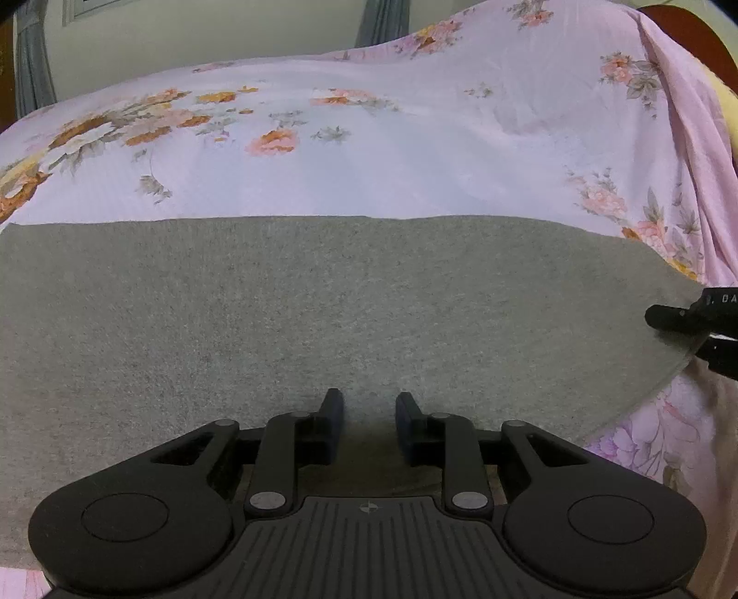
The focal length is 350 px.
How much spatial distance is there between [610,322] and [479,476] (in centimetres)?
20.6

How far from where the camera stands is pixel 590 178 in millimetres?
380

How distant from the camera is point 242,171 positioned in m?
0.275

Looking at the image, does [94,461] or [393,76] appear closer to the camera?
[94,461]

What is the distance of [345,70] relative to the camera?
0.619m

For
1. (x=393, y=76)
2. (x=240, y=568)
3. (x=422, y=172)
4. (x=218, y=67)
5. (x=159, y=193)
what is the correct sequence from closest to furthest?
(x=240, y=568) < (x=159, y=193) < (x=422, y=172) < (x=393, y=76) < (x=218, y=67)

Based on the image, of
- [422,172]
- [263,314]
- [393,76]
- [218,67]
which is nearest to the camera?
[263,314]

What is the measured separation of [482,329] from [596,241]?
197 millimetres

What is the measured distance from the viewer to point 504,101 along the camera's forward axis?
464 millimetres

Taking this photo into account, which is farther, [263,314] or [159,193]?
[159,193]

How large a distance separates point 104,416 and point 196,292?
0.269 ft

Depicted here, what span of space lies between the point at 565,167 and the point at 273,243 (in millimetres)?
424

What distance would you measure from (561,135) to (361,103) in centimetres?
30.5

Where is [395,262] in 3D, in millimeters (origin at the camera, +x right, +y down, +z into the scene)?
(15, -34, 208)

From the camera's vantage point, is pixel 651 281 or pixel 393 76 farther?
pixel 393 76

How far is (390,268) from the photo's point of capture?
0.204 meters

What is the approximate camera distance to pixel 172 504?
0.053 metres

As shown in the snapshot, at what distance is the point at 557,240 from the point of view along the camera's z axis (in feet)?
0.851

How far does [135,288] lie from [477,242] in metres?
0.227

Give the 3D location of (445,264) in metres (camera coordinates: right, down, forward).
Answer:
(0.048, -0.035, 0.217)

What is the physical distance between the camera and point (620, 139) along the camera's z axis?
34.9cm

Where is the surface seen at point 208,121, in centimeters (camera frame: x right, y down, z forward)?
(-20.7, -25.2, 35.3)

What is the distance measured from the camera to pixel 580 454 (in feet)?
0.237
